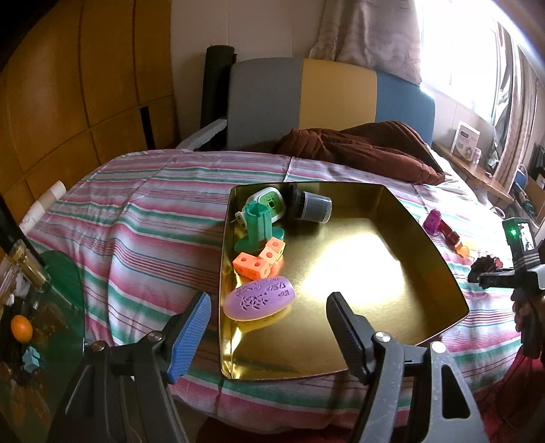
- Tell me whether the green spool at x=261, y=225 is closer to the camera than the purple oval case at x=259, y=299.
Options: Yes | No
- No
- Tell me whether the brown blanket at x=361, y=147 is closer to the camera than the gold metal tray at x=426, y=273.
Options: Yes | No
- No
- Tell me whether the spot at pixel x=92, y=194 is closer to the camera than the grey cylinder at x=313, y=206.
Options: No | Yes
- No
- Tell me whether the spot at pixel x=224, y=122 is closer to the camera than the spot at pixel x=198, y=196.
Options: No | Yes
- No
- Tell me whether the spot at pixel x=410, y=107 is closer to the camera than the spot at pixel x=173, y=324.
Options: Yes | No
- No
